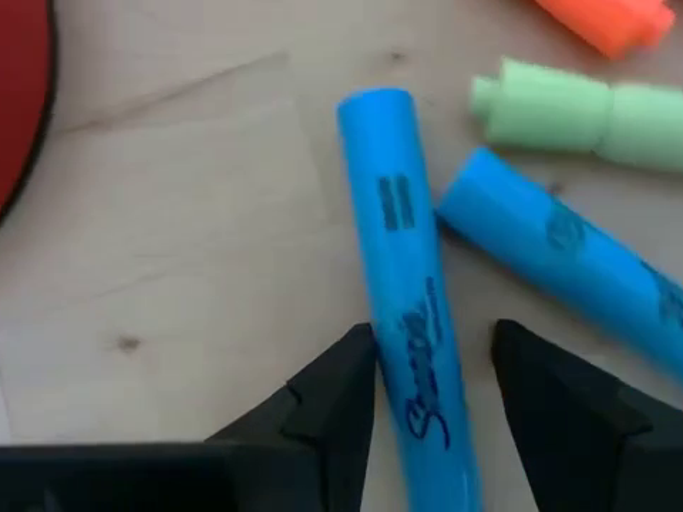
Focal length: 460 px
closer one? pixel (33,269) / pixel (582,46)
Pixel (582,46) is nearer the lens.
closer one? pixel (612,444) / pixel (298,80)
Pixel (612,444) is nearer the lens.
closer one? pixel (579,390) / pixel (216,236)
Pixel (579,390) is nearer the lens.
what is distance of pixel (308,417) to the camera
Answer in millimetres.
The depth is 65 millimetres.
